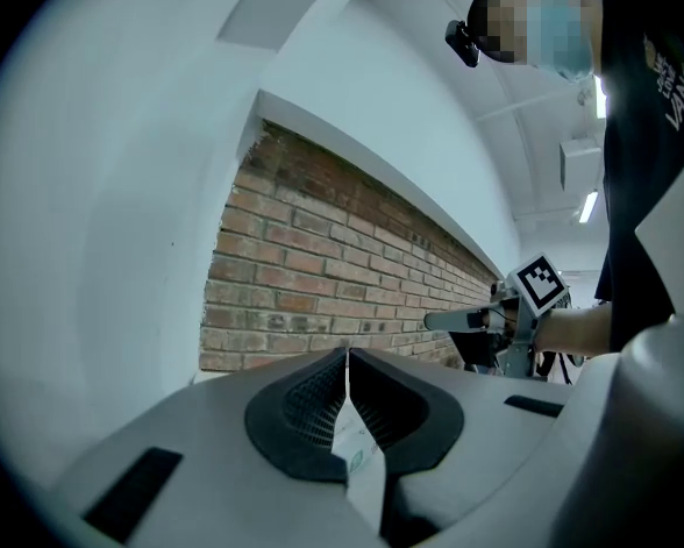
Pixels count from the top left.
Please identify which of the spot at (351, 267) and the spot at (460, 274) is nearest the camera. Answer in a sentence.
Looking at the spot at (351, 267) and the spot at (460, 274), what sits nearer the lens is the spot at (351, 267).
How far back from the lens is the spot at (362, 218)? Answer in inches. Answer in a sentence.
From the viewpoint of this photo, the spot at (362, 218) is 24.0in away.
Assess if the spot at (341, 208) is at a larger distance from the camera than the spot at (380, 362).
yes
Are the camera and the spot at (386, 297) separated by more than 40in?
no
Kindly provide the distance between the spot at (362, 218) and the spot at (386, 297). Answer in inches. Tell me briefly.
Straight-line distance, the spot at (362, 218) to the spot at (386, 297): 12.7in.
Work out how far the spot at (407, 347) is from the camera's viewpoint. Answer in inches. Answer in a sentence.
The z-distance from the camera to the spot at (407, 347) is 30.6in.
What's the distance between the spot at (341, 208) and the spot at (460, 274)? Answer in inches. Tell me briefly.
The spot at (341, 208) and the spot at (460, 274) are 40.9in apart.
